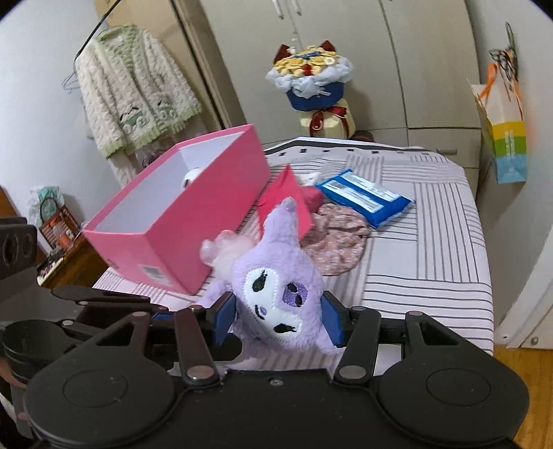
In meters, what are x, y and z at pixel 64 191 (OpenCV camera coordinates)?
(-1.300, -0.302, 1.165)

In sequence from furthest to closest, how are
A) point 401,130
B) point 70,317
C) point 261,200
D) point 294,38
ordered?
point 401,130 > point 294,38 > point 261,200 > point 70,317

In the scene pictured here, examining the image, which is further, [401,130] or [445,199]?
[401,130]

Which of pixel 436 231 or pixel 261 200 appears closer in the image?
pixel 436 231

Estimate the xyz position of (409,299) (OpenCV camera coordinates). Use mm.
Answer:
(129, 57, 221)

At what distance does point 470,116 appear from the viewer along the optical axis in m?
0.725

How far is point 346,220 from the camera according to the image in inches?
11.42

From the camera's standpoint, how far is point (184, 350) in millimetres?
66

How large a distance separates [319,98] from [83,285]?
53.62 inches

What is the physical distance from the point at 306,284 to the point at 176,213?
0.654 feet

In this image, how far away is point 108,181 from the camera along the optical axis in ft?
4.698

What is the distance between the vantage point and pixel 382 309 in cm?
22.4

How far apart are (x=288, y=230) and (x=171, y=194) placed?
17.28 inches

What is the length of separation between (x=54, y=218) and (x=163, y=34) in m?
1.184

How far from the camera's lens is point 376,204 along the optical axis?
1.006 ft

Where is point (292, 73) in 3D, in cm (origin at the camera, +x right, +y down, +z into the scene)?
(5.2, -51.6, 67.6)

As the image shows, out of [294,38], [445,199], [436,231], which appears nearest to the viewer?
[436,231]

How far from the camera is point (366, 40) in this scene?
697mm

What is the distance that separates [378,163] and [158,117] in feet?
3.459

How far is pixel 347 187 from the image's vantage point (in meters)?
0.344

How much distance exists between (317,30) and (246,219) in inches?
33.71

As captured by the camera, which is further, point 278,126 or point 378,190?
point 278,126

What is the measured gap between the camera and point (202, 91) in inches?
45.53
